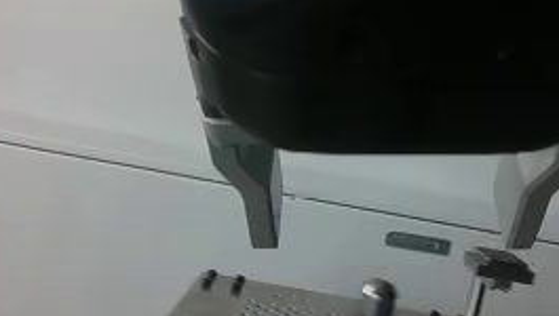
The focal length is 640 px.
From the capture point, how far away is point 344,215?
1.13m

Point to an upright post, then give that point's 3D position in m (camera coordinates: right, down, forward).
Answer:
(376, 298), at (0.029, 0.042, 0.188)

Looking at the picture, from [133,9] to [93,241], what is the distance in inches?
19.56

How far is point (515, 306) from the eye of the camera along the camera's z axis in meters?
1.11

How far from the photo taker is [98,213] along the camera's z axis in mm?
1170

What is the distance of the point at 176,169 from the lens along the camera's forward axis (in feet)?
3.80

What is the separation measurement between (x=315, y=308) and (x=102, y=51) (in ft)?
3.10

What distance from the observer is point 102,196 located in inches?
45.91

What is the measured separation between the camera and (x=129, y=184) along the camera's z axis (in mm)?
1159

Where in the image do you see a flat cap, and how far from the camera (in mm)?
(500, 268), 460 mm

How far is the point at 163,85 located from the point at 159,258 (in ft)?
1.32

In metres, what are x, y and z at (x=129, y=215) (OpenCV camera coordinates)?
(-0.264, 0.104, 1.165)

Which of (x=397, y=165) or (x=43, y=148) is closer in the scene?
(x=43, y=148)

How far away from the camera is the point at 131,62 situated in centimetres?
139.6

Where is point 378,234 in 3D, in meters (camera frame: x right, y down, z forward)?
(0.177, 0.137, 1.129)

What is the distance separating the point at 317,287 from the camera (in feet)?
3.77

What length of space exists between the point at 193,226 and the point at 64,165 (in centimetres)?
24.5

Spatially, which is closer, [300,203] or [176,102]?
[300,203]

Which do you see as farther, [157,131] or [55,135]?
[157,131]
